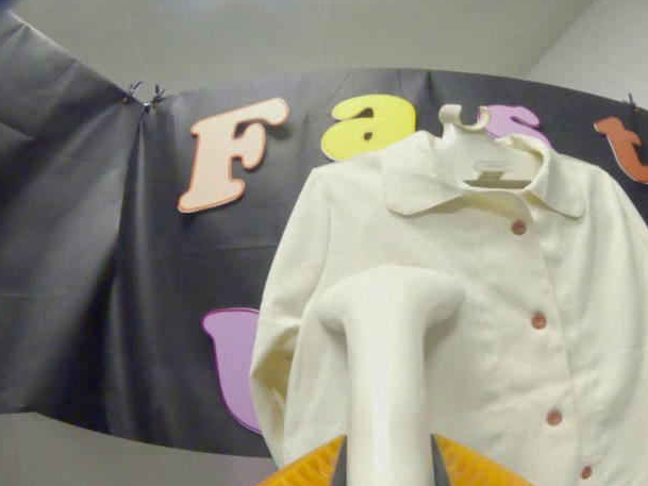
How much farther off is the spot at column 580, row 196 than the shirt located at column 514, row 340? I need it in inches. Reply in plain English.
The depth of the spot at column 580, row 196 minus the depth of the shirt located at column 514, row 340 comes out to 2.6 in.

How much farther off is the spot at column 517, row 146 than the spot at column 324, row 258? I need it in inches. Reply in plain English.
The depth of the spot at column 517, row 146 minus the depth of the spot at column 324, row 258 comes out to 3.2 in.

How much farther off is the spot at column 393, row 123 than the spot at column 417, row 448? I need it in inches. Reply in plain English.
The depth of the spot at column 393, row 123 minus the depth of the spot at column 417, row 448 comes out to 26.2 in.

